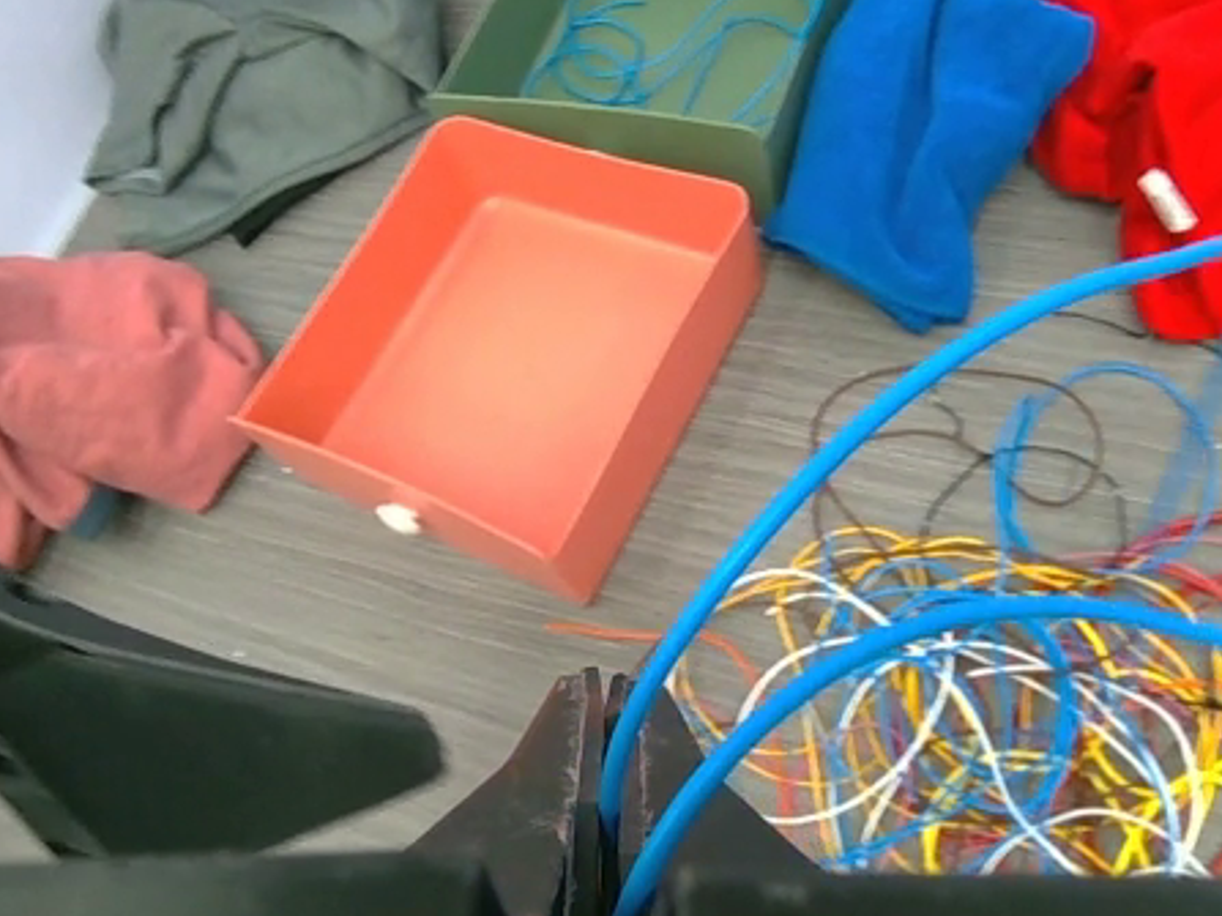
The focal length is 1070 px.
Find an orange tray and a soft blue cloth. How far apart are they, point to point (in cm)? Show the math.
Orange tray: at (504, 362), depth ≈ 55.0 cm
Soft blue cloth: at (947, 61), depth ≈ 48.1 cm
Difference across the image ≈ 24.2 cm
Depth difference = 55.0 − 48.1 = 6.9 cm
Total distance = √(difference across the image² + depth difference²) = √(24.2² + 6.9²) = 25.2 cm
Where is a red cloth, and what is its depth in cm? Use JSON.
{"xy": [77, 373], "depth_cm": 52.2}
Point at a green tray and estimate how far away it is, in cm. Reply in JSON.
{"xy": [515, 34], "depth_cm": 59.7}
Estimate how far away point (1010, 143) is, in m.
0.472
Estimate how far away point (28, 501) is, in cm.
53.2
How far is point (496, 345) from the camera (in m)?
0.555
